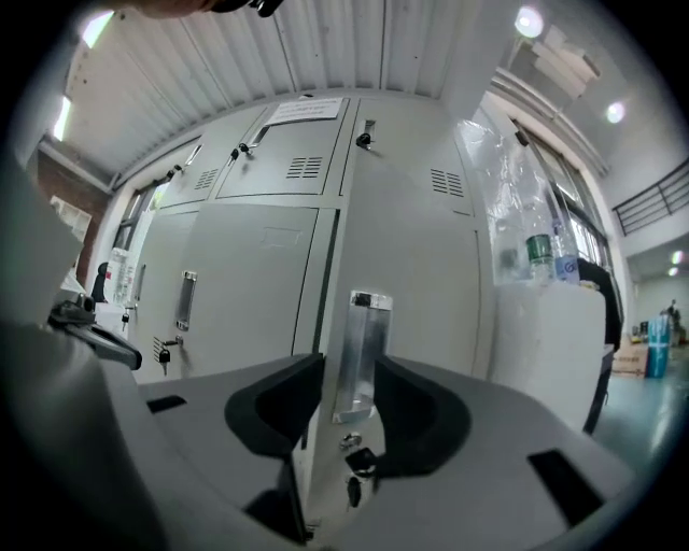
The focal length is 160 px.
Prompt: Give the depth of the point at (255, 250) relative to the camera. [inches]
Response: About 10.0 in

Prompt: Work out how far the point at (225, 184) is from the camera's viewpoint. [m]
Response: About 0.301 m

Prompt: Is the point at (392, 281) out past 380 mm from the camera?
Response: No

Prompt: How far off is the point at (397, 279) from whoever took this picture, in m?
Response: About 0.235 m

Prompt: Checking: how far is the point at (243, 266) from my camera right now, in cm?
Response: About 24.8 cm

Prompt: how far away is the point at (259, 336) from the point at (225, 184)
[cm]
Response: About 35.2 cm

